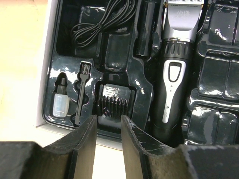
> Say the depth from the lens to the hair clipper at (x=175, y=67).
18.7cm
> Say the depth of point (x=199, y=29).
19.5cm
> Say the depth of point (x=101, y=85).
20.7cm
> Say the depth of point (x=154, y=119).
19.9cm
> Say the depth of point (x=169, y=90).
19.0cm
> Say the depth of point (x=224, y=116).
18.0cm
